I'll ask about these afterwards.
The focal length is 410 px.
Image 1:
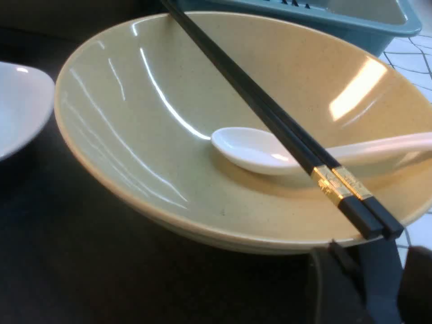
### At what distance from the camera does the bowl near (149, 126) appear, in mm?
267 mm from the camera.

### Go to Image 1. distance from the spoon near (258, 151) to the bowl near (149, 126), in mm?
74 mm or so.

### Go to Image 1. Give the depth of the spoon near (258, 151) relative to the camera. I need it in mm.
271 mm from the camera.

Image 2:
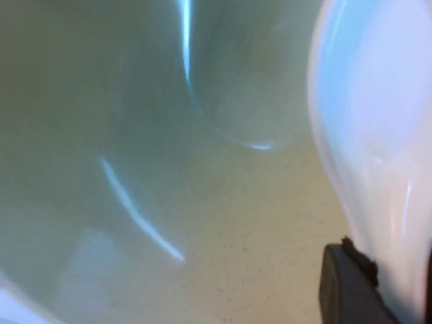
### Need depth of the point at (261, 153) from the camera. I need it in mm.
Depth: 203 mm.

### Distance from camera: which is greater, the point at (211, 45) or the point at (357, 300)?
the point at (211, 45)

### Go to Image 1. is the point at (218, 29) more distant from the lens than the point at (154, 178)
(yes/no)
Yes

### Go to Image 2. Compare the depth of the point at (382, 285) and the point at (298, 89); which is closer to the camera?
The point at (382, 285) is closer.

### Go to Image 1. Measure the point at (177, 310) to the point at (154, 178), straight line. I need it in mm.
Roughly 77 mm in a straight line.

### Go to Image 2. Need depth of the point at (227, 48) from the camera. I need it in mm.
Around 182 mm.

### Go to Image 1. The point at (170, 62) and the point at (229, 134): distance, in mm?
Estimated: 67 mm.

